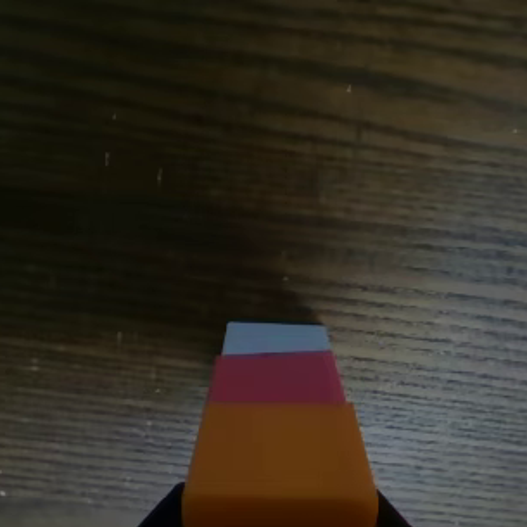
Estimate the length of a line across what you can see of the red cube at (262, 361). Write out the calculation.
Actual size ≈ 2.6 cm
Endpoints: (217, 361), (336, 363)
Apparent size = √((336 − 217)² + (363 − 361)²) = 119 px
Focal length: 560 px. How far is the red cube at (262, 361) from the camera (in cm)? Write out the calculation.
Distance from the camera = focal length × actual size ÷ apparent size = 560 × 2.6 ÷ 119 = 12.2 cm
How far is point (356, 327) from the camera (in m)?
0.148
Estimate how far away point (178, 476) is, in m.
0.159
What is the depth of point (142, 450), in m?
0.157
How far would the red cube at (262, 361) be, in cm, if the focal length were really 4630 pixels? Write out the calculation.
Distance from the camera = focal length × actual size ÷ apparent size = 4630 × 2.6 ÷ 119 = 101.2 cm
